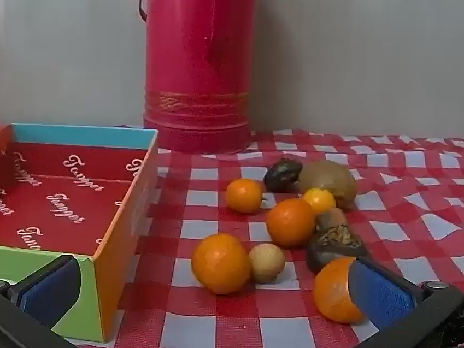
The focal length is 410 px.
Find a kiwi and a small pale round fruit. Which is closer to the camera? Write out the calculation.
Kiwi: at (328, 183), depth ≈ 36.4 cm
Small pale round fruit: at (267, 263), depth ≈ 25.7 cm
Comparison: 25.7 < 36.4
Closer: small pale round fruit
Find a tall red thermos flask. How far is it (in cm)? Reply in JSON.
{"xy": [196, 18], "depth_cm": 46.0}
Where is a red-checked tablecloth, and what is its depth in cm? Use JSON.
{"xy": [461, 198], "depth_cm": 41.0}
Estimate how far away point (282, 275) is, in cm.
27.8
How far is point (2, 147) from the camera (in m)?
0.384
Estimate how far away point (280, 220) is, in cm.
30.4
